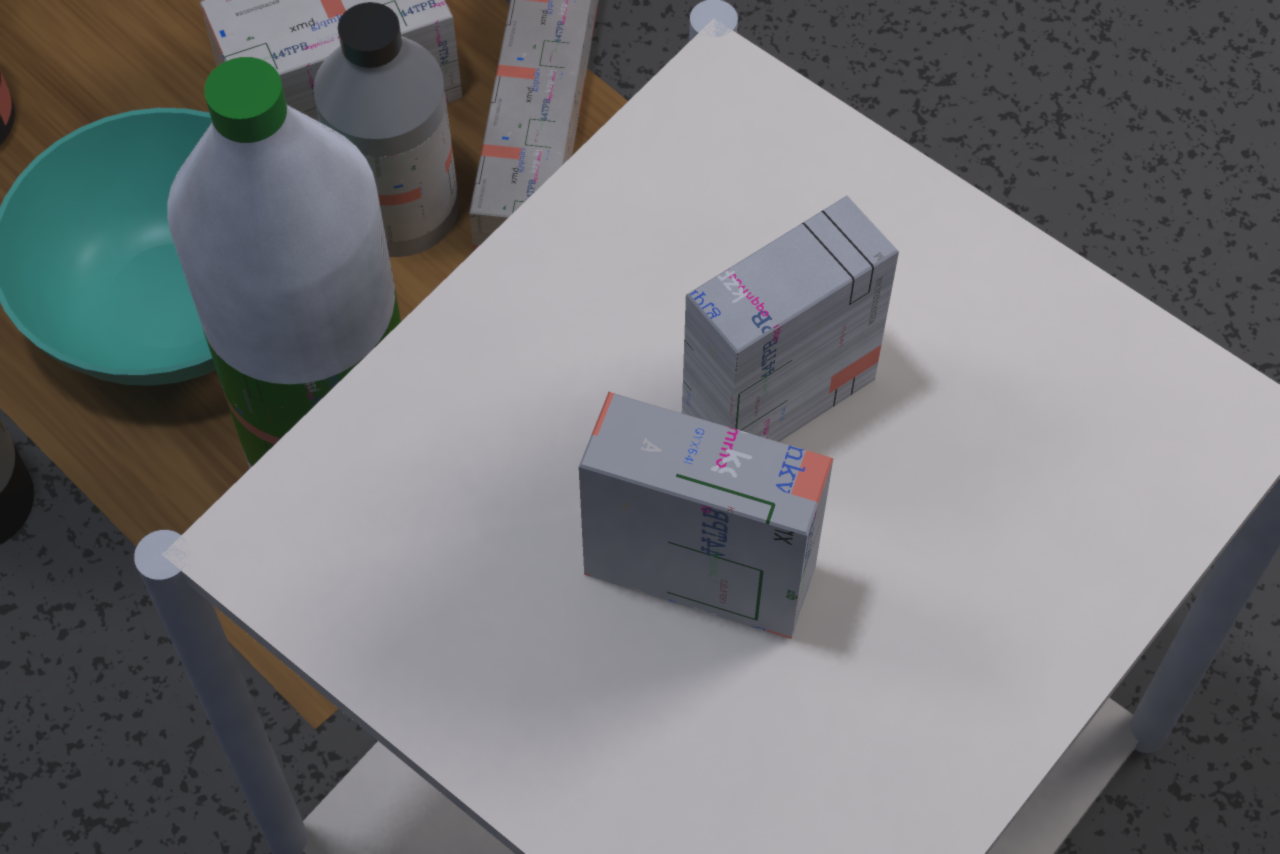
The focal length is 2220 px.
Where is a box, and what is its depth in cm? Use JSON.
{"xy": [701, 513], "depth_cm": 68.3}
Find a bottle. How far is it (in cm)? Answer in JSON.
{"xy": [393, 124], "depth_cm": 109.7}
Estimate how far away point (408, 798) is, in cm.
103.8
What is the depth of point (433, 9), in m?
1.182
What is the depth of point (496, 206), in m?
1.166
